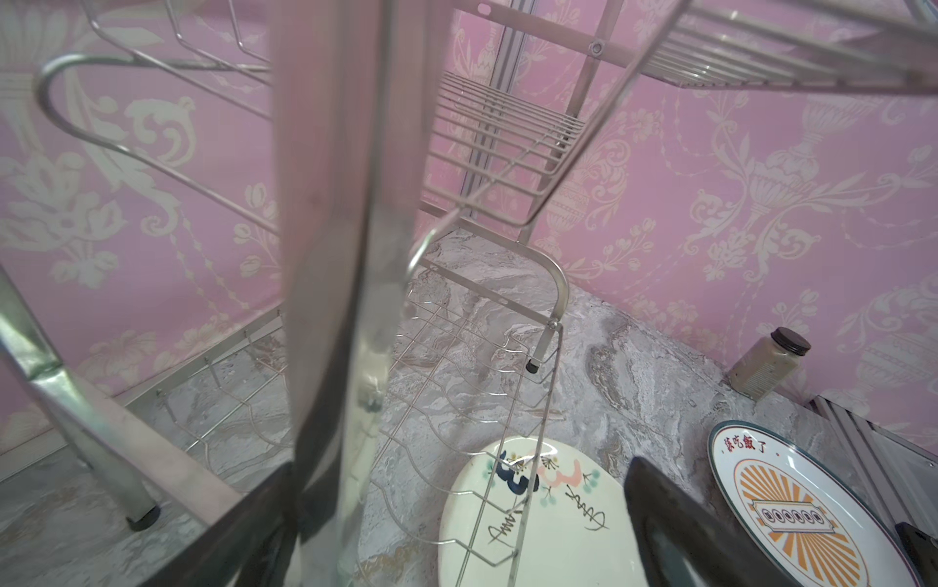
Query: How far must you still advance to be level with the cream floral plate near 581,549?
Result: 9.7 cm
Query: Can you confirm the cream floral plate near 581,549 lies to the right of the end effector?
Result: Yes
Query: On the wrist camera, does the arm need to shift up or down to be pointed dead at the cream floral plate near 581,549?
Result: Down
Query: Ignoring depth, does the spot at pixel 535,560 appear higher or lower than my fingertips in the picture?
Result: Lower
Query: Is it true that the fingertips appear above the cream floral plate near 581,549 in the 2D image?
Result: Yes
